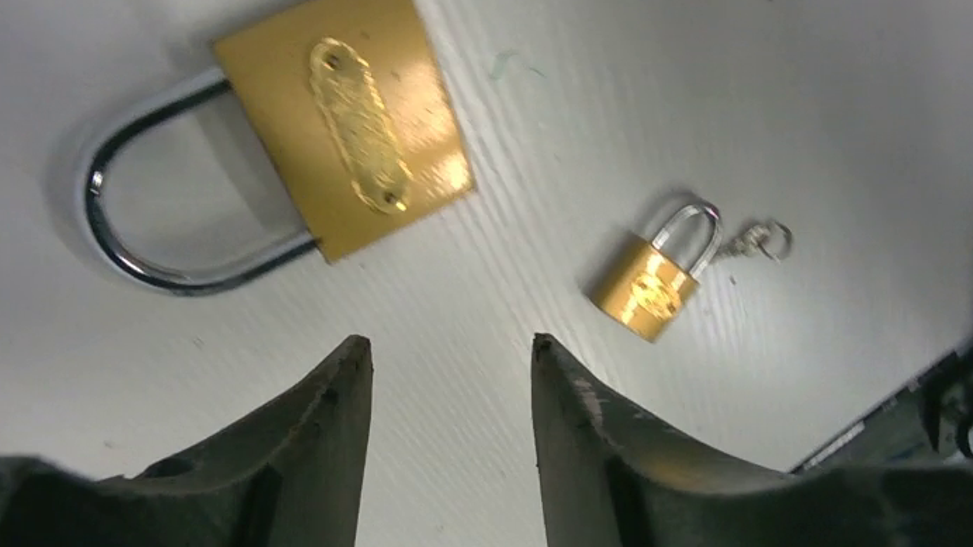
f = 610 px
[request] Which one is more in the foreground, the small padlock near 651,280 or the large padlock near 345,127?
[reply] The large padlock.
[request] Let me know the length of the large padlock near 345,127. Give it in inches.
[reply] 4.0 inches.
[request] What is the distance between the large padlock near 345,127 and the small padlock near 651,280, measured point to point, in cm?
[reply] 13.5 centimeters.
